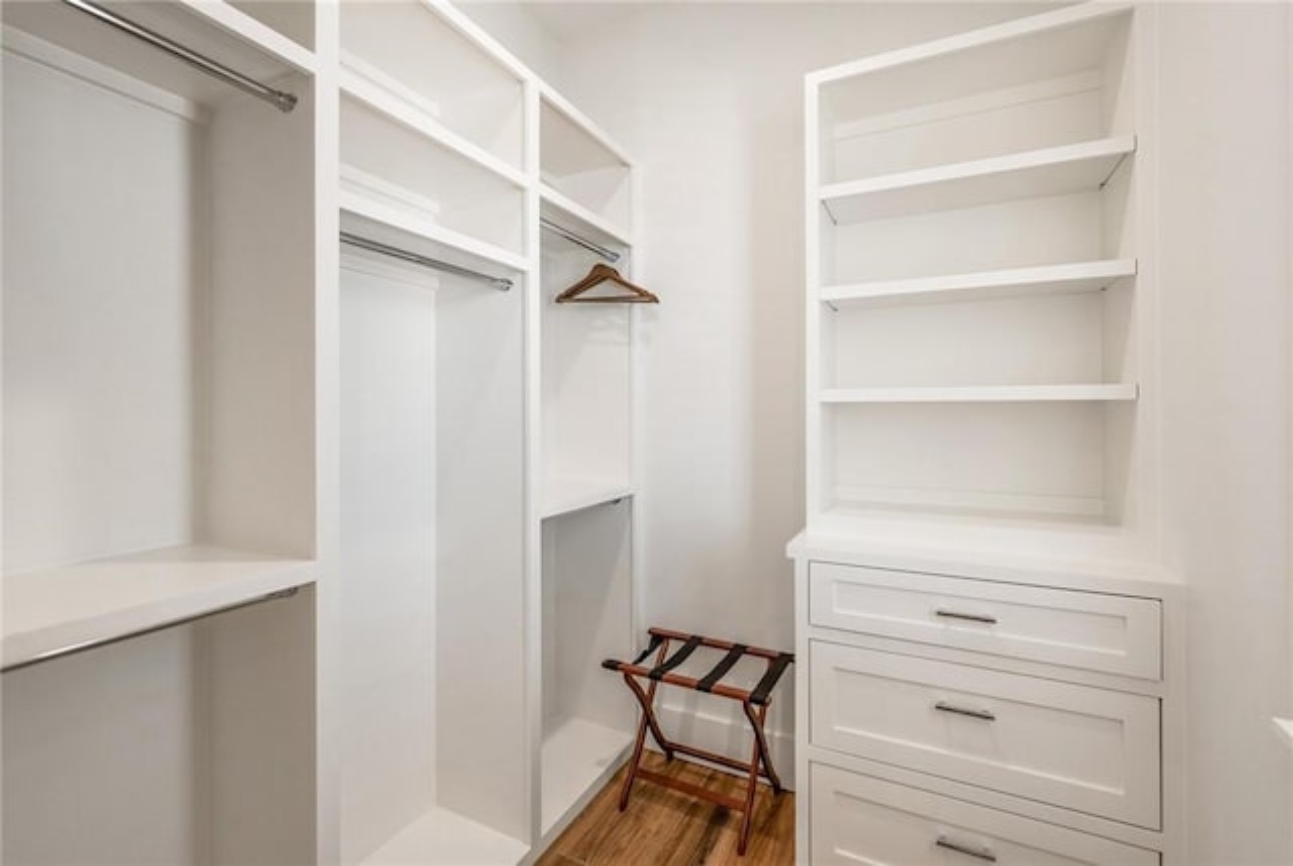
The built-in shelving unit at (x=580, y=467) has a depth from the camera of 2.66m.
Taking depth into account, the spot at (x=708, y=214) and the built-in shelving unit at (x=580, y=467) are 1.00m apart.
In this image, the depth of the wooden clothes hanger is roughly 2.40m.
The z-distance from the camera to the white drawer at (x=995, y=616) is 1.72m.
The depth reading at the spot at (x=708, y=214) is 2.50m.
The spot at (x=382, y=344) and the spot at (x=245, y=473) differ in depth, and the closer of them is the spot at (x=245, y=473).
